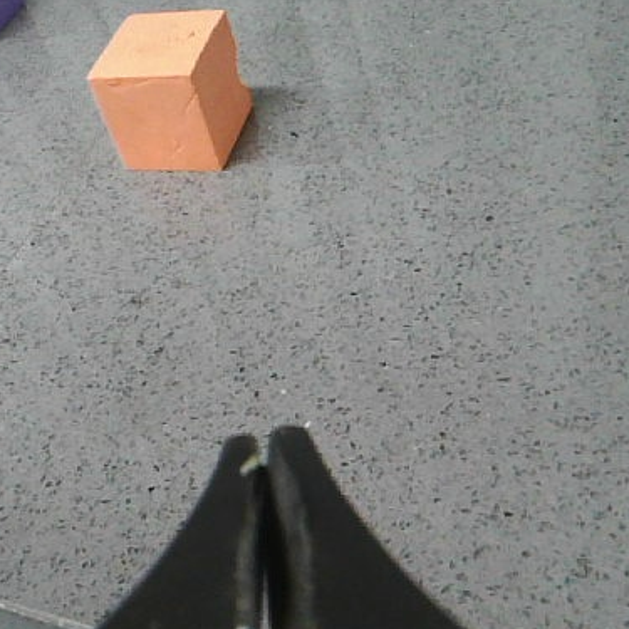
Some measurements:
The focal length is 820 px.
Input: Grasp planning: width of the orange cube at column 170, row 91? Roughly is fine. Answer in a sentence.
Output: The orange cube at column 170, row 91 has a width of 88 millimeters.
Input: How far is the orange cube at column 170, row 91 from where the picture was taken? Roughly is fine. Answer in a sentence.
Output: The orange cube at column 170, row 91 is at a depth of 418 millimeters.
